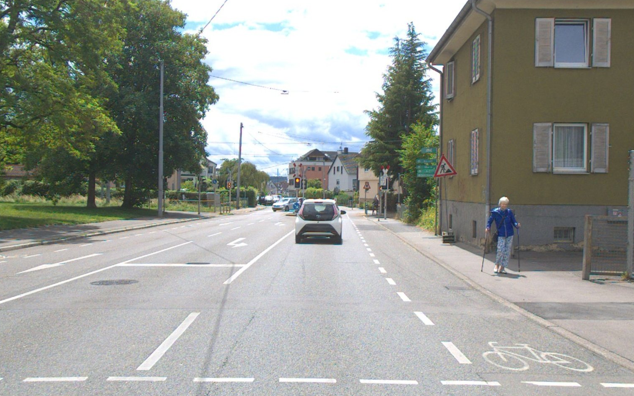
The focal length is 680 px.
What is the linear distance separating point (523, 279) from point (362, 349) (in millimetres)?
7314

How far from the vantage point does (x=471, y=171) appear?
71.8ft

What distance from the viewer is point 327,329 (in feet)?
26.1

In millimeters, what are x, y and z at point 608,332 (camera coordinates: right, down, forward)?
(3453, 1522, 8047)

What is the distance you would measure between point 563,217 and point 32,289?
526 inches

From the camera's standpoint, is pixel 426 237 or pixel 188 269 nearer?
pixel 188 269

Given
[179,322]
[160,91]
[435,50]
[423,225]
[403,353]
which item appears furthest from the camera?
[160,91]

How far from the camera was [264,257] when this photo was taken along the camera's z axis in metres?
17.6

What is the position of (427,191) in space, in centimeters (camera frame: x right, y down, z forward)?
(670, -36, 4121)

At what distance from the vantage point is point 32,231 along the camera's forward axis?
1062 inches

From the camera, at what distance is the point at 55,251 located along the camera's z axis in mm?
19993

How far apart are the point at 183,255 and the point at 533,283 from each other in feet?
30.6

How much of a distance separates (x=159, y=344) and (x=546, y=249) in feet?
46.4

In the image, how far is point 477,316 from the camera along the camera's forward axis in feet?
30.1

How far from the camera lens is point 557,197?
18.7 meters

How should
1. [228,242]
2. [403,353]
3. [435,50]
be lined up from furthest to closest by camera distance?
[435,50] → [228,242] → [403,353]

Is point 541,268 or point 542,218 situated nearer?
point 541,268

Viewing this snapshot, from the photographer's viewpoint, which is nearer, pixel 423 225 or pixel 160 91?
pixel 423 225

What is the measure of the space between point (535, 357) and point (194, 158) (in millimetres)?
43317

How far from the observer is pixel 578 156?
18564 millimetres

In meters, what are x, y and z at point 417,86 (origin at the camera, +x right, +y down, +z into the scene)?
(10.08, -10.74, 68.11)

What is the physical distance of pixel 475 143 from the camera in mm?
21122

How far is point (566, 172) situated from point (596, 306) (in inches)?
369
